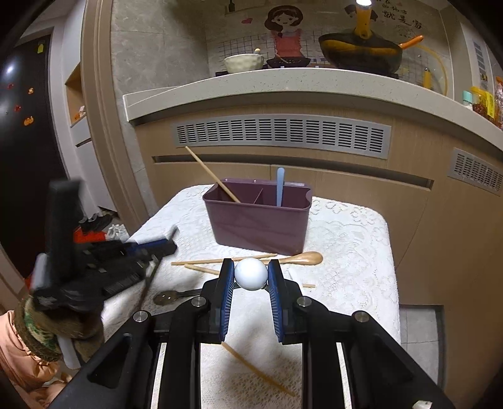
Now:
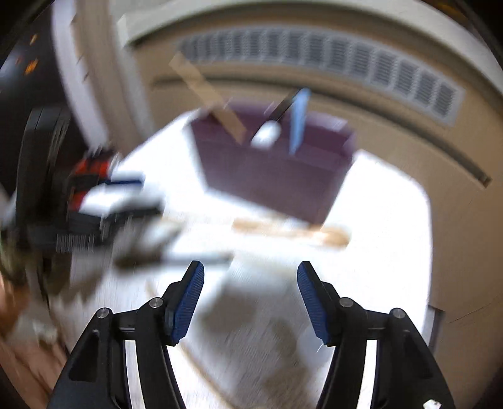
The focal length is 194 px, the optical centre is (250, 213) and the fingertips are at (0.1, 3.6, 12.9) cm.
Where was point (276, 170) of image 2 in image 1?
[263, 220]
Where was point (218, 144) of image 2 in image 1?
[222, 207]
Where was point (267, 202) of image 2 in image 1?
[260, 246]
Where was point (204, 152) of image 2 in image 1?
[212, 216]
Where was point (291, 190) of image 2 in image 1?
[275, 233]
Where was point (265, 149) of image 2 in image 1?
[254, 207]
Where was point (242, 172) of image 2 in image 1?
[240, 226]
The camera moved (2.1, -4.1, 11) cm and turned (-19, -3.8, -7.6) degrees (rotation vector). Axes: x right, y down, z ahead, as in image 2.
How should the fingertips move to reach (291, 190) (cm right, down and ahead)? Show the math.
Match in image 1: (275, 233)
Lens distortion: small
With the camera's turn undone = (275, 233) rotated by (19, 3.8, 7.6) degrees = (290, 172)
Shift in y = 172 − 190 = -18 px
Pixels from centre = 172 − 213 = -41 px
Depth = (focal length × move down − pixels from centre × move ahead) ÷ shift = (194 × (-4.1) − (-41) × 11) ÷ (-18) = (-795.4 − (-451)) ÷ (-18) = -344.4 ÷ (-18) = 19.1 cm
Right of the camera = (x − centre x) × depth ÷ focal length = (291 − 250) × 19.1 ÷ 194 = 4.0 cm
Down from the camera = (y − centre y) × depth ÷ focal length = (190 − 213) × 19.1 ÷ 194 = -2.3 cm
From the fingertips = (right, down, depth) − fingertips = (4.0, -2.3, 19.1) − (0.1, 3.6, 12.9) = (3.9, -5.9, 6.2) cm
Would closing now pinch that exact spot? no
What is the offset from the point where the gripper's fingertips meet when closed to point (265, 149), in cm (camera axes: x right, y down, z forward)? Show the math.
Match in image 1: (254, 207)
Lens distortion: small
With the camera's turn undone = (254, 207) rotated by (19, 3.8, 7.6) degrees = (273, 141)
Shift in x = 273 − 265 = 8 px, too small to triangulate
Depth ≈ 16.9 cm
Right of the camera ≈ 1.3 cm
Down from the camera ≈ -5.8 cm
From the fingertips = (right, down, depth) − fingertips = (1.3, -5.8, 16.9) − (0.1, 3.6, 12.9) = (1.2, -9.4, 4.0) cm
Would closing now pinch that exact spot? no
